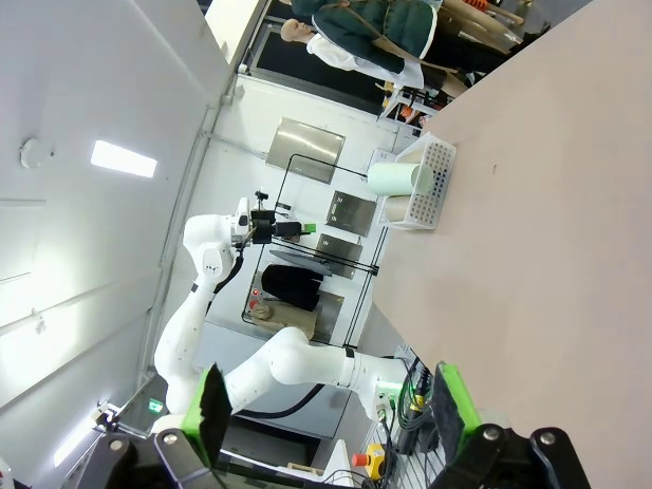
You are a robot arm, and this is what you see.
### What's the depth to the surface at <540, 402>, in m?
Maybe 0.321 meters.

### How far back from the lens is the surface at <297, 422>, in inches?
Close to 156.5 inches.

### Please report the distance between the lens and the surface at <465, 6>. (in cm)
Maybe 191.6 centimeters.

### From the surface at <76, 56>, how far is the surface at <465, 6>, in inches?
roughly 87.6 inches

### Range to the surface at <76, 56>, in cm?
Close to 153.1 centimeters.

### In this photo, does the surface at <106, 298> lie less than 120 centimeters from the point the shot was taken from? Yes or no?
no

